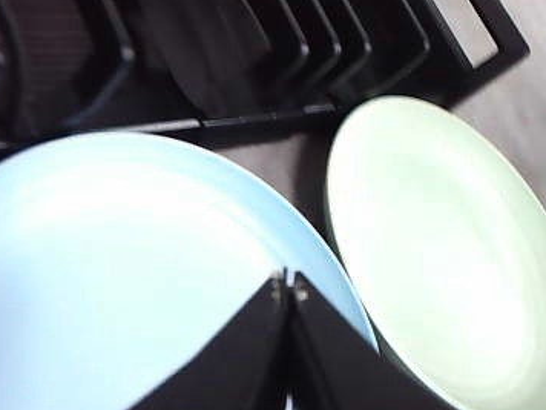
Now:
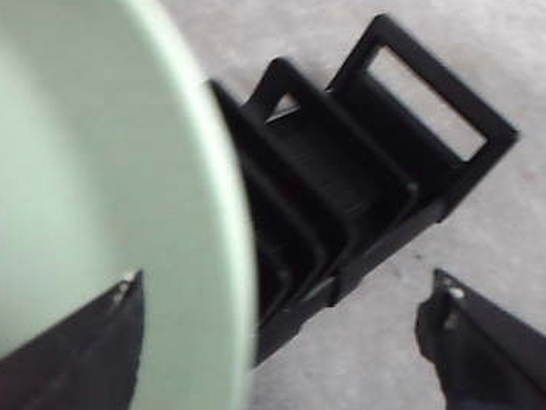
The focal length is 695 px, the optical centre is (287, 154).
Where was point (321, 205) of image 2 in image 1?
[347, 20]
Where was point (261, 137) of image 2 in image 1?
out of view
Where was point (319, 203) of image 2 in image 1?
[346, 19]
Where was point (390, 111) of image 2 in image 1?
[422, 5]
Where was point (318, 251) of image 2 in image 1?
[335, 48]
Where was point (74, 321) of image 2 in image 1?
on the gripper
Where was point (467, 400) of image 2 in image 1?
on the gripper
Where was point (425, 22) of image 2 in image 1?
out of view
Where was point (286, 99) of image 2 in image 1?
out of view
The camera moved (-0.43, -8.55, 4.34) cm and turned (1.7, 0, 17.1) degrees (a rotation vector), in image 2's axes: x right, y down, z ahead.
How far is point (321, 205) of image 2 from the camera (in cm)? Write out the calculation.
Same point in image 1: (347, 20)
Lens distortion: small
Without the rotation = (347, 20) rotated by (-1.7, 0, -17.1) degrees = (308, 29)
Shift in y = 29 - 205 = -176 px
Pixels from centre = 29 - 154 = -125 px
Depth = (focal length * move down - pixels from centre * move ahead) / shift = (695 * (-8.55) - (-125) * 4.34) / (-176) = (-5942.25 - (-542.5)) / (-176) = -5399.75 / (-176) = 30.7 cm
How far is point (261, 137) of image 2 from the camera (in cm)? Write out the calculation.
Same point in image 1: out of view, so can't triangulate
Depth by eye ≈ 32.3 cm
